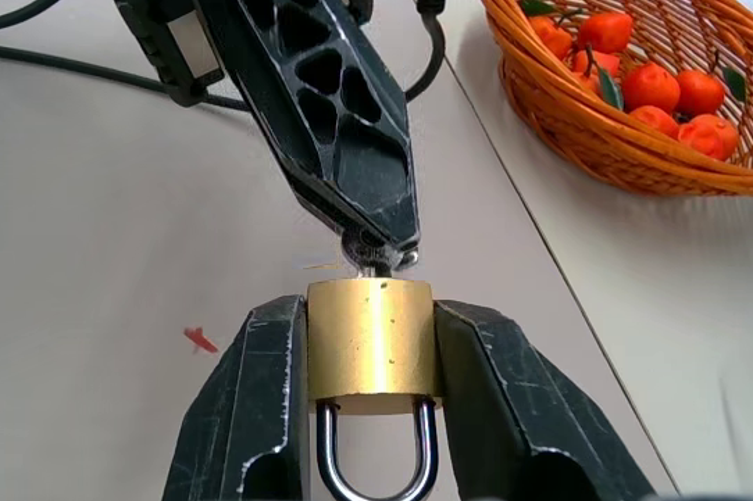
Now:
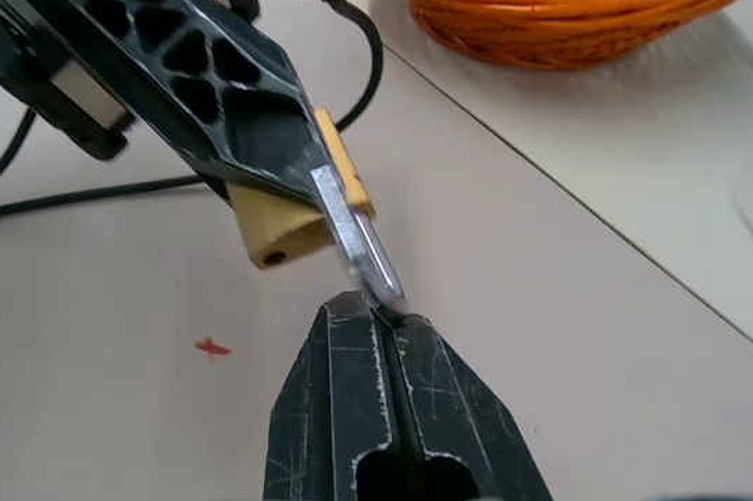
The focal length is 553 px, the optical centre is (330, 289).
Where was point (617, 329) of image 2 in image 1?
hidden
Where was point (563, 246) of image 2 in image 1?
[559, 362]
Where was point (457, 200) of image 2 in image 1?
[479, 278]
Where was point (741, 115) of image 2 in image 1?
[751, 296]
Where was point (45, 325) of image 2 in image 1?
[37, 251]
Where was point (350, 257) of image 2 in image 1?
moved
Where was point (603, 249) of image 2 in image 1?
[593, 379]
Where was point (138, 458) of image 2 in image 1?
[89, 431]
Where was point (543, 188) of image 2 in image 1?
[560, 297]
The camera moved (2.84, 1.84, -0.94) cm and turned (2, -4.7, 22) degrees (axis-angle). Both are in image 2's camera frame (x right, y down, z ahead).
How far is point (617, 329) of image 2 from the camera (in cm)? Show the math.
Same point in image 1: hidden, so can't triangulate
Depth ≈ 25.1 cm
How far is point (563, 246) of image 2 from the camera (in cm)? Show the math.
Same point in image 1: (559, 362)
Lens distortion: small
Corrected for the turn = (559, 362) rotated by (-2, 4.7, -22) degrees = (629, 281)
Shift in x = 629 - 563 = 66 px
Pixels from centre = 629 - 330 = 299 px
Depth = (focal length * move right - pixels from centre * move ahead) / shift = (553 * 2.84 - 299 * (-0.94)) / 66 = (1570.52 - (-281.06)) / 66 = 1851.58 / 66 = 28.1 cm
